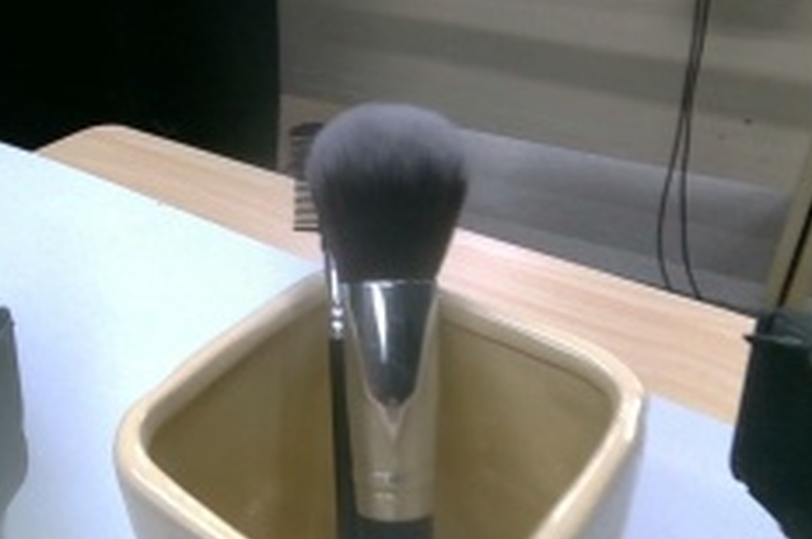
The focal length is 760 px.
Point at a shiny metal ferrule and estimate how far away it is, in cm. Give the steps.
Position in the image: (390, 306)
Edge pixels: (390, 281), (390, 519)
Span in the image = 519 - 281 = 238 px
Actual span: about 4.9 cm
Depth = focal length * actual span / span in the image = 760 * 4.9 / 238 = 15.6 cm
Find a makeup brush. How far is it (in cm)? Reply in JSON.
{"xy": [386, 166], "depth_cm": 15.6}
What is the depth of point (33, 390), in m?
0.320
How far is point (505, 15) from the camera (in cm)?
136.0
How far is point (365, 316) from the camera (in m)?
0.163
